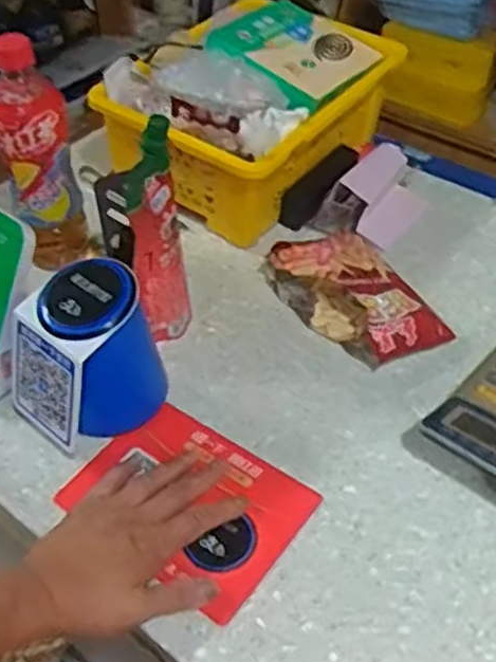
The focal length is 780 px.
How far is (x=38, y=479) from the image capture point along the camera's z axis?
0.591m

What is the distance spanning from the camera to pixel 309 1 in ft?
5.579

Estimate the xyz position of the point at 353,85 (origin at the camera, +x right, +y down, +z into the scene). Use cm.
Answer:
(10.4, -24.3, 77.5)

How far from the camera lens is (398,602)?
0.519 meters

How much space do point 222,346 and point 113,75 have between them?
0.980ft

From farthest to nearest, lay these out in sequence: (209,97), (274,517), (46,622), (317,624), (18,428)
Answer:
(209,97)
(18,428)
(274,517)
(317,624)
(46,622)

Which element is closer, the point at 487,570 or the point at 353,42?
the point at 487,570

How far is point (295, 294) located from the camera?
731 millimetres

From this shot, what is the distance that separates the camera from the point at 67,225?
743mm

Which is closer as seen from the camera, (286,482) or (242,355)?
(286,482)

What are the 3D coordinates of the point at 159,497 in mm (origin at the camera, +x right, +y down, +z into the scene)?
(-63, 118, 555)

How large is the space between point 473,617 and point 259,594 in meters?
0.137

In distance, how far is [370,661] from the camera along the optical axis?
0.492 metres

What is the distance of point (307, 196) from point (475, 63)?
2.839 ft

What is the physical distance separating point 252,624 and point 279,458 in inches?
5.19

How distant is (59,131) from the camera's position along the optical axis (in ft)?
2.155

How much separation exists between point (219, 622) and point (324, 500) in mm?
119

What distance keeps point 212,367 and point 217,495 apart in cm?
13.8

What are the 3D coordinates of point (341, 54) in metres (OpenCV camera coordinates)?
(0.098, -0.293, 0.828)

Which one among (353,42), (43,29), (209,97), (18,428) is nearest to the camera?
(18,428)

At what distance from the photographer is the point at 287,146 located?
70.2 cm

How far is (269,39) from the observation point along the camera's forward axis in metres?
0.793

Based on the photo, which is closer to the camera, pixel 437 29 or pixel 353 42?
pixel 353 42
